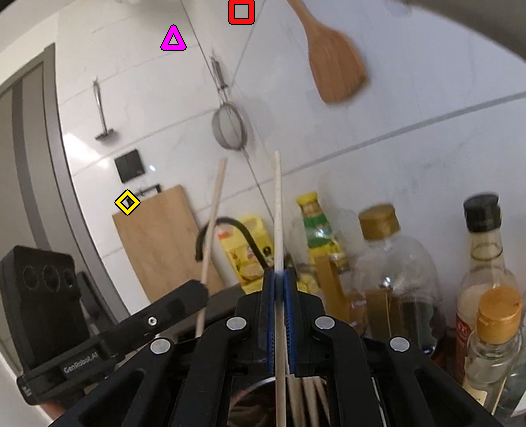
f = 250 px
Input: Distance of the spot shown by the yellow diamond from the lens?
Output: Roughly 70.3 centimeters.
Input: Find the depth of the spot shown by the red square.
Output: 38.2 centimeters from the camera.
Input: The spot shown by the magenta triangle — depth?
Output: 72.3 centimeters or so.
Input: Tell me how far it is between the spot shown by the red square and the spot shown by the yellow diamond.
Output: I'd say 63.3 centimeters.
